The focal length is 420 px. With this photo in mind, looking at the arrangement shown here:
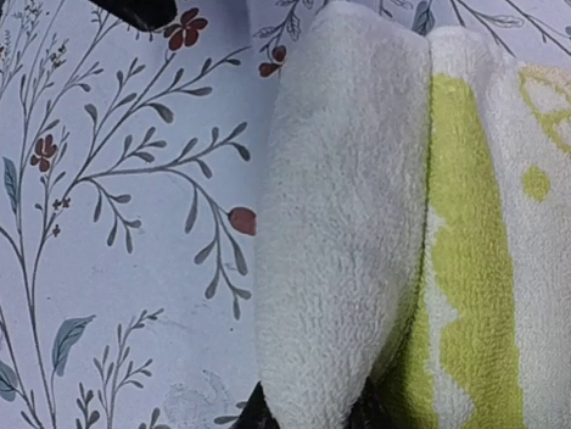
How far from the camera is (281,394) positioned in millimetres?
76

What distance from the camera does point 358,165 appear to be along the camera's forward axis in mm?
83

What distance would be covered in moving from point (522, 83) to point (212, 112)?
9.9cm

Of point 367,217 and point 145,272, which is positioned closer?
point 367,217

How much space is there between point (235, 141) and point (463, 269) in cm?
8.0

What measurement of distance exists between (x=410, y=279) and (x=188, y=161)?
0.269 feet

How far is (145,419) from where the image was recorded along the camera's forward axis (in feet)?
0.382

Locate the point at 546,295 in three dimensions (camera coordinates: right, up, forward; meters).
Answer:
(0.062, -0.021, 0.085)

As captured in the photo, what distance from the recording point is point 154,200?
0.436 ft

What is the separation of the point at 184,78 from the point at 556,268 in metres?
0.133

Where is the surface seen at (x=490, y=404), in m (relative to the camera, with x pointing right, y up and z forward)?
(0.045, -0.043, 0.079)

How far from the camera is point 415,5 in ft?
0.419

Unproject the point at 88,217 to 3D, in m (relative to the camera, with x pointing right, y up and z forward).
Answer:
(-0.071, -0.002, 0.138)

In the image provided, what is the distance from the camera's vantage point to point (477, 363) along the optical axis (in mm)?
80

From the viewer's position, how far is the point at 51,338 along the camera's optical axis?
0.131 metres

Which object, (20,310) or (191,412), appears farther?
(20,310)

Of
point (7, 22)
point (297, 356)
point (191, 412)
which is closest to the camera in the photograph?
point (297, 356)

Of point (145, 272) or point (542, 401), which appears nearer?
point (542, 401)

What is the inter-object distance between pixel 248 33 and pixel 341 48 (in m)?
0.065

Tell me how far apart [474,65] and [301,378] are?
88 mm

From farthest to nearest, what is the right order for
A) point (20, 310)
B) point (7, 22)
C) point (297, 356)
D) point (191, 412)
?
point (7, 22) > point (20, 310) > point (191, 412) > point (297, 356)

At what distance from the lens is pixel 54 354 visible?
0.129 m

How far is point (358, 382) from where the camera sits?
7.6cm
